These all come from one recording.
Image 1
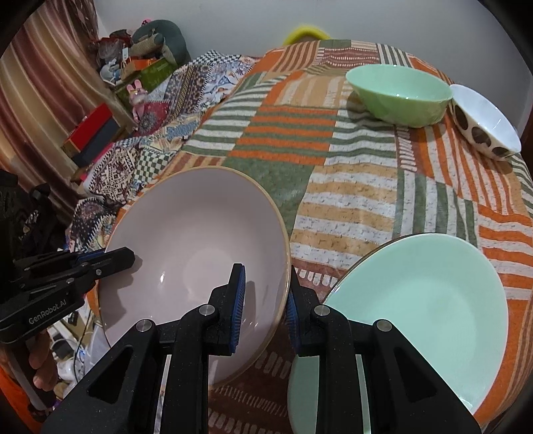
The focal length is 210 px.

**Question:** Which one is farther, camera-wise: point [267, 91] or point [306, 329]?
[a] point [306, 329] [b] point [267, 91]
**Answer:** [b]

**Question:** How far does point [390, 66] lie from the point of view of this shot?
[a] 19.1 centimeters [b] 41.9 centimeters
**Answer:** [a]

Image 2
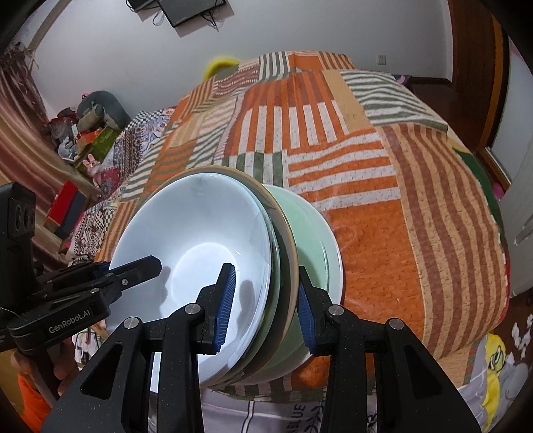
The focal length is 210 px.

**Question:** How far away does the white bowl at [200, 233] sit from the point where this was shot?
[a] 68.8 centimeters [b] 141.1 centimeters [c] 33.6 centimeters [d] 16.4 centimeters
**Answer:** [d]

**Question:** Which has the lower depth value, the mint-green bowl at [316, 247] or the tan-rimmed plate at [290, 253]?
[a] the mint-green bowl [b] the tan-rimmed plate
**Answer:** [b]

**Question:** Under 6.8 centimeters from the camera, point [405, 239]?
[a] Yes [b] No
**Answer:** [b]

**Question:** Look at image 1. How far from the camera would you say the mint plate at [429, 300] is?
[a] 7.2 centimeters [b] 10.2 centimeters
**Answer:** [b]

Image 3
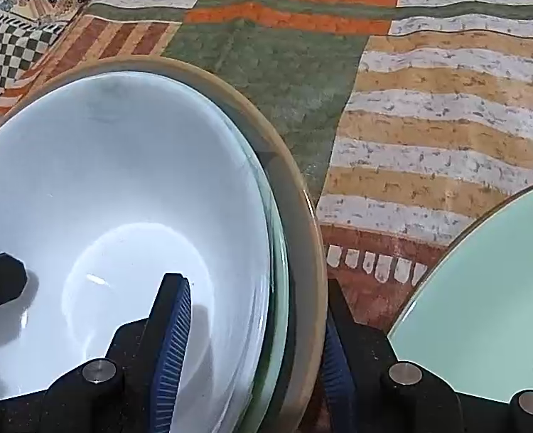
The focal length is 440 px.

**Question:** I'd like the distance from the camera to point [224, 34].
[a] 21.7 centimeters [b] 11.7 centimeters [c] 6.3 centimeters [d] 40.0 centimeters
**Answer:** [a]

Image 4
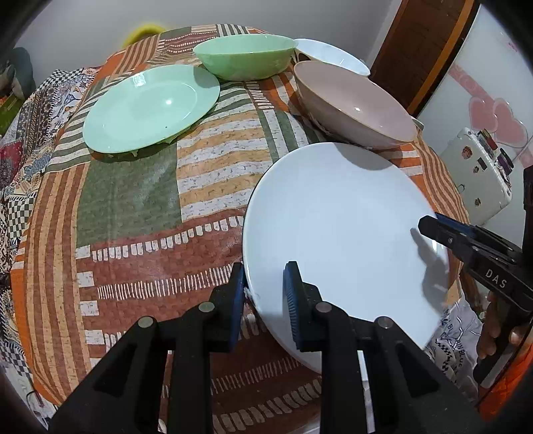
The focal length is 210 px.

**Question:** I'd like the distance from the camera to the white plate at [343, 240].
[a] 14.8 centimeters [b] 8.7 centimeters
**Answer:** [a]

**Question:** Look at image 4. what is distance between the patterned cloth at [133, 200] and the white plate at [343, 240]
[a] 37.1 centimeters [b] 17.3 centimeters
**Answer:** [b]

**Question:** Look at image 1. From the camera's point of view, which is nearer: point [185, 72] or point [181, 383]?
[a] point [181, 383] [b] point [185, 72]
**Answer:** [a]

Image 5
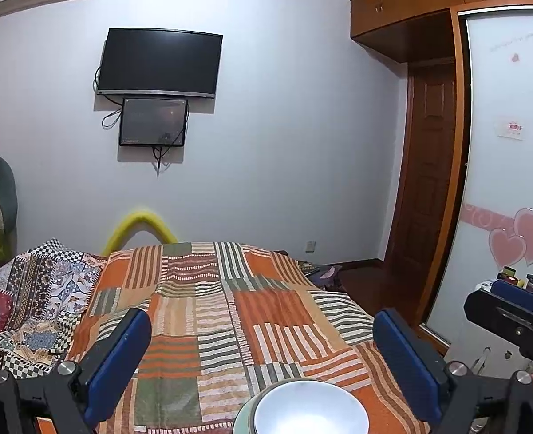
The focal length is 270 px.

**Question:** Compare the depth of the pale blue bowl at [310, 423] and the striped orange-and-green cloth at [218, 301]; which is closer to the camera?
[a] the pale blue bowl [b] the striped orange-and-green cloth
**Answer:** [a]

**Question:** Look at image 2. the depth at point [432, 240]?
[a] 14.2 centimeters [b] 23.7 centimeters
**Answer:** [a]

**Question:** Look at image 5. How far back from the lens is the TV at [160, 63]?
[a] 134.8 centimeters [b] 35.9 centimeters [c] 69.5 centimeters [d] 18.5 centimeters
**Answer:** [a]

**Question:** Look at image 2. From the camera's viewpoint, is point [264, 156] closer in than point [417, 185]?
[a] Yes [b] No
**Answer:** [b]

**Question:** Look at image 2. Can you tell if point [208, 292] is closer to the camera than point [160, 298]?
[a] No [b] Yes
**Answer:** [b]

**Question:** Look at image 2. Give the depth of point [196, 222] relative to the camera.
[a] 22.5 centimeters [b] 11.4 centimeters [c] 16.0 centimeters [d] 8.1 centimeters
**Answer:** [c]

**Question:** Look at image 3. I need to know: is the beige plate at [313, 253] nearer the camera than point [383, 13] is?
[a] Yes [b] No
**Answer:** [a]

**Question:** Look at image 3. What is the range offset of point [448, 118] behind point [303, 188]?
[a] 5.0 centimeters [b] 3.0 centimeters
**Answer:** [a]

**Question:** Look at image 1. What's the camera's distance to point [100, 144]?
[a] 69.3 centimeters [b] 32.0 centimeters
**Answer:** [a]

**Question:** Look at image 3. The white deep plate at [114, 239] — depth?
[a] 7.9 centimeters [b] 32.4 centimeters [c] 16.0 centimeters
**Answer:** [c]

